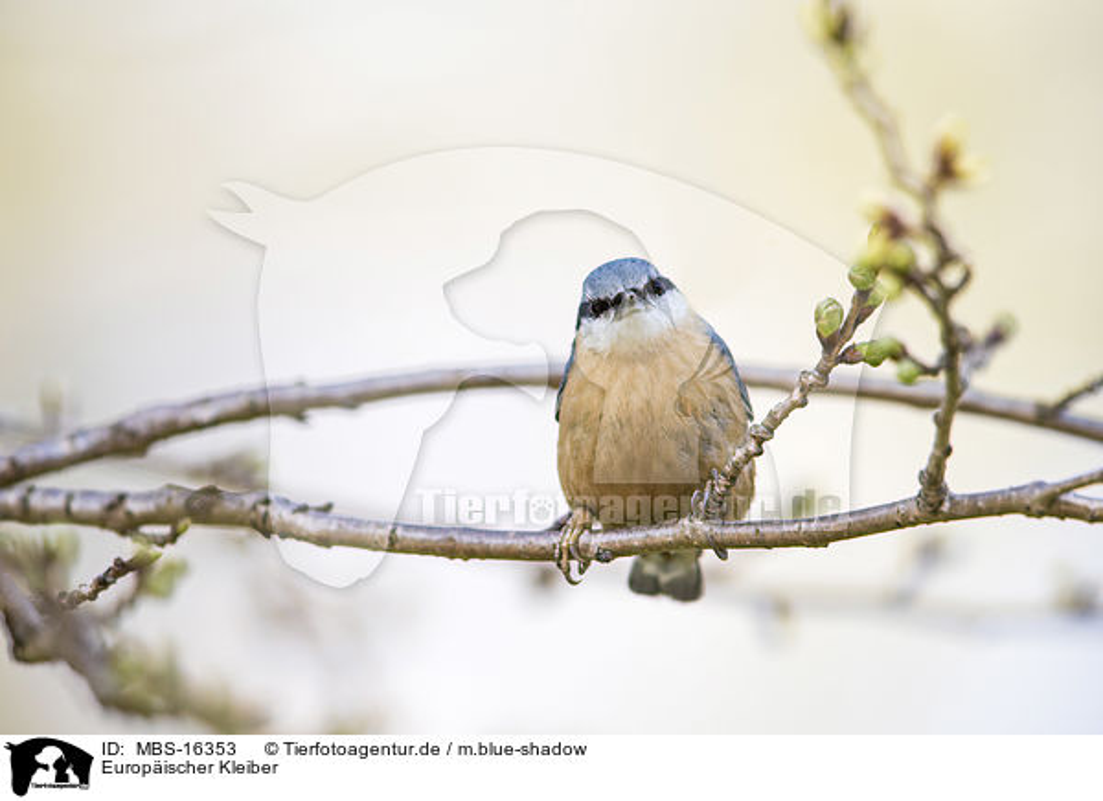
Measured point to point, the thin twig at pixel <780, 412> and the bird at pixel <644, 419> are 4.8 in apart.
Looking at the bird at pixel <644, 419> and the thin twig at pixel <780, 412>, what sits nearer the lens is the thin twig.
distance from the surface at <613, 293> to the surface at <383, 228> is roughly 3.4 in
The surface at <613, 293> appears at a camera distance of 21.8 in.
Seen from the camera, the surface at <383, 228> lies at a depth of 22.6 in.
